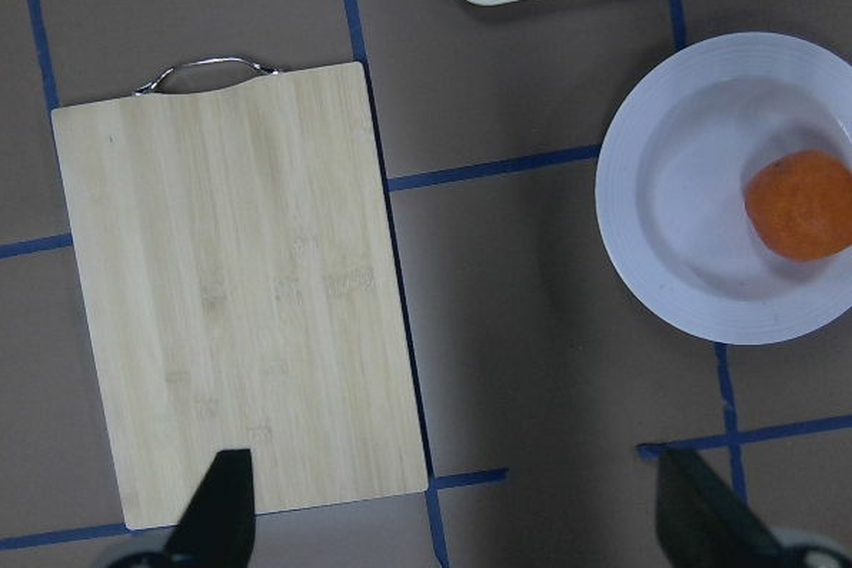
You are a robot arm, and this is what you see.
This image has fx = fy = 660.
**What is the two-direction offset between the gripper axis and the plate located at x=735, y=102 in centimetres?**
Right 23.2 cm, then up 11.1 cm

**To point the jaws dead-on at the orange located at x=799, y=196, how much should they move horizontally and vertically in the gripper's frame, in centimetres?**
Right 25.6 cm, then up 4.5 cm

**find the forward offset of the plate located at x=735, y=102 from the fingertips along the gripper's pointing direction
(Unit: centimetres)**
About 34.3 cm

